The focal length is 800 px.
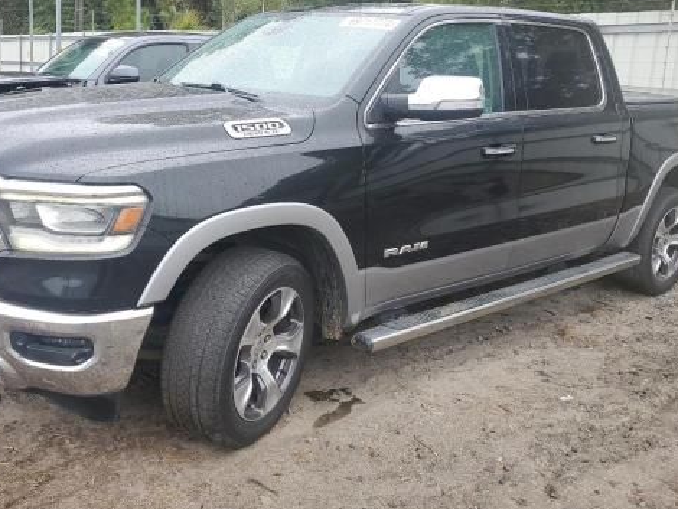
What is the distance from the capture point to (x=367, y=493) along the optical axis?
124 inches

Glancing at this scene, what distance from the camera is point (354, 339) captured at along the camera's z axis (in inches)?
146

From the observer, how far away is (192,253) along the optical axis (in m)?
2.98

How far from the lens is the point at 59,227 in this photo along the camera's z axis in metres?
2.78

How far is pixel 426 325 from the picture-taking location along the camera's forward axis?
12.8 ft

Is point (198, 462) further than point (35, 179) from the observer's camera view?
Yes

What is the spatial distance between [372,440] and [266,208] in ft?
3.81

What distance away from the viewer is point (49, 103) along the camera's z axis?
11.2 feet

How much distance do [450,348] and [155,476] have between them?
2.11m

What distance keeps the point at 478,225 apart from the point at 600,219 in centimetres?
132

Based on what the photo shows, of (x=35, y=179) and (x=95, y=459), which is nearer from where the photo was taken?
(x=35, y=179)

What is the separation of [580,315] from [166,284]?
3.49 m

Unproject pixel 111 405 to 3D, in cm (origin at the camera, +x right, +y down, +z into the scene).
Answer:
(-87, 58, 307)

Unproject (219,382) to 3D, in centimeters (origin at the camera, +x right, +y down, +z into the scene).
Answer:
(-46, 50, 313)

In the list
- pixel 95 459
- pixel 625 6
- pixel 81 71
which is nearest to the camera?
pixel 95 459

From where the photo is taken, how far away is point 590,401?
412cm

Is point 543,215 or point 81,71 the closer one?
point 543,215

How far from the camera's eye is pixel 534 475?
3363 millimetres

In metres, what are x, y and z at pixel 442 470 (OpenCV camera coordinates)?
(0.43, 0.89, 3.35)

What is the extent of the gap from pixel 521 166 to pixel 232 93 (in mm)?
1631

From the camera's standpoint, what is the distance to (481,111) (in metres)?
3.98

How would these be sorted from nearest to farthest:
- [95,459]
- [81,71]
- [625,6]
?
1. [95,459]
2. [81,71]
3. [625,6]

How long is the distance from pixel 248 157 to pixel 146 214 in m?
0.52
